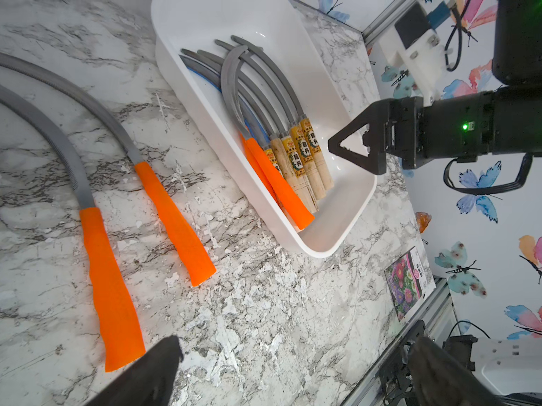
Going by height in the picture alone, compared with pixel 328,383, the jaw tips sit higher.
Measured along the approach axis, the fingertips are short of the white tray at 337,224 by 10.8 inches.
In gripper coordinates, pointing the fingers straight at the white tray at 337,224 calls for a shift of 3.0 inches right and 4.0 inches down.
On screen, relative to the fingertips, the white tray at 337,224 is higher.
